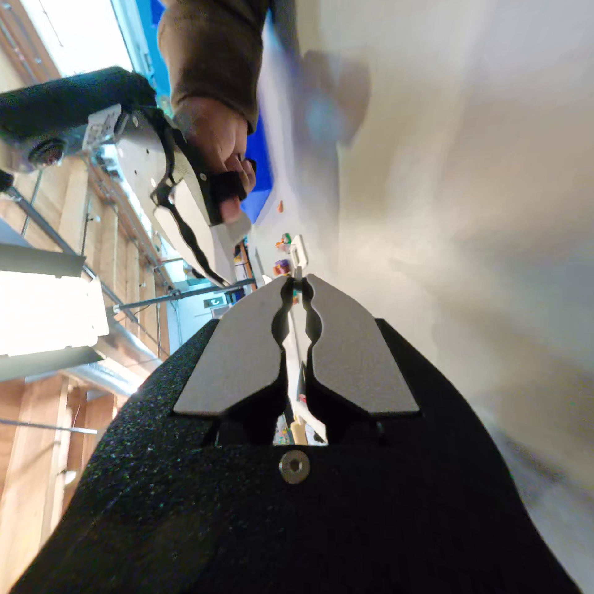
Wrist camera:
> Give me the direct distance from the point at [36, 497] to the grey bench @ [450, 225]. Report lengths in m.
4.038 meters
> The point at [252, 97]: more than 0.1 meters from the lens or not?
yes
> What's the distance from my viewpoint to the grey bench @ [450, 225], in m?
0.117 meters
